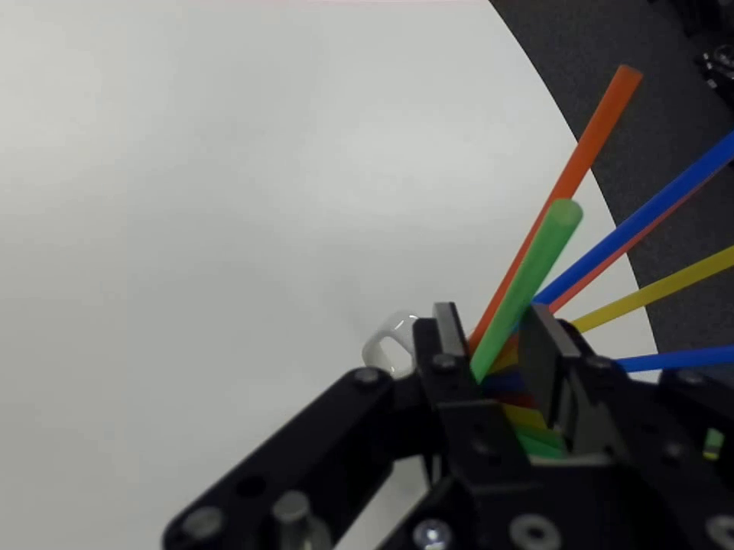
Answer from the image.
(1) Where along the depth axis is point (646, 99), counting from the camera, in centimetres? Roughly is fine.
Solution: 240
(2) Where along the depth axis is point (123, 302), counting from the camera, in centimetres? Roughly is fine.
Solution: 28
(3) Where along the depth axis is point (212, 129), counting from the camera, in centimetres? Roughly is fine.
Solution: 34
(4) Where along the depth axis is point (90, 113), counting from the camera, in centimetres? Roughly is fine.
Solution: 31
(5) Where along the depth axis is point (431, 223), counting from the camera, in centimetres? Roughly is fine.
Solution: 42
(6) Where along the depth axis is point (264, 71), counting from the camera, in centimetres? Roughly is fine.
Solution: 38
